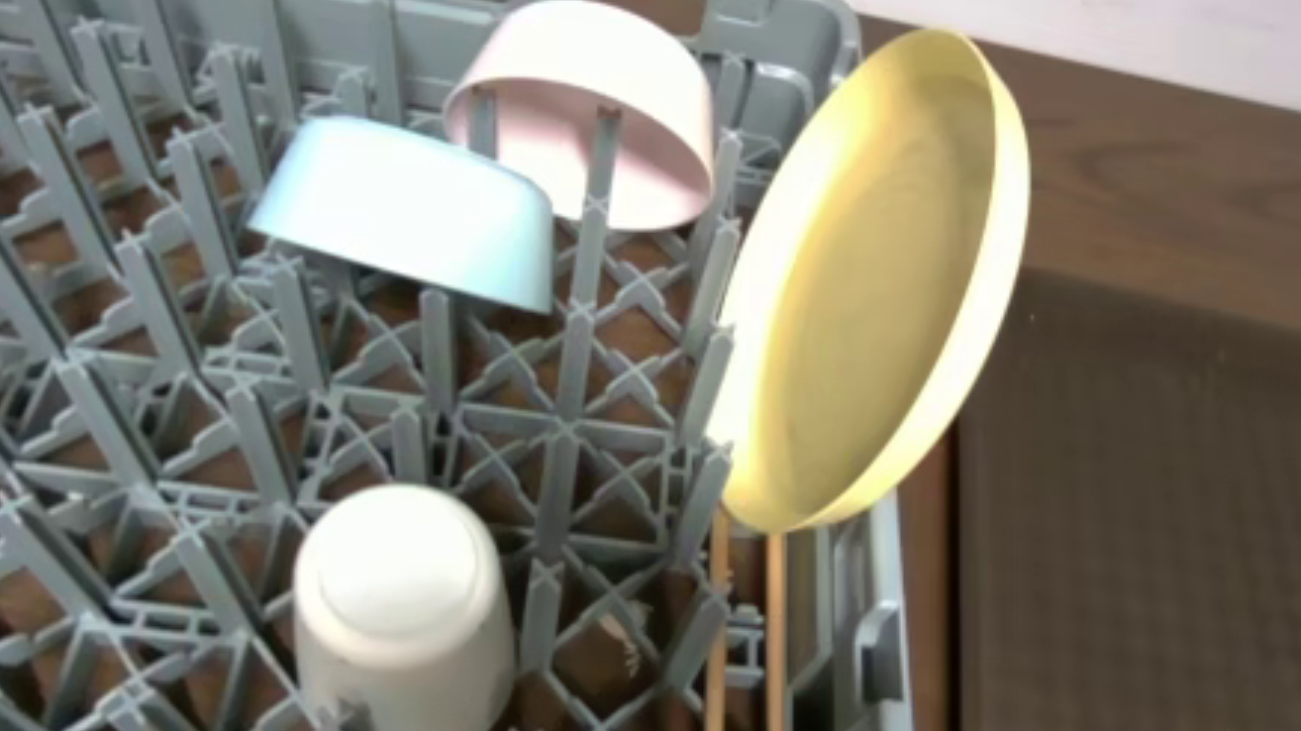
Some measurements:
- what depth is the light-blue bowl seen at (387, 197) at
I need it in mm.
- Somewhere near 328 mm.
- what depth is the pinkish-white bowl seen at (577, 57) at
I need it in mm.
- Somewhere near 363 mm.
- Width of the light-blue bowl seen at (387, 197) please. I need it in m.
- 0.05 m
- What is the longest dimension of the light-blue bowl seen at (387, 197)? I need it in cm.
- About 10 cm.
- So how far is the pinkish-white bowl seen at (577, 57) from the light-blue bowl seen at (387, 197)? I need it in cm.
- About 9 cm apart.
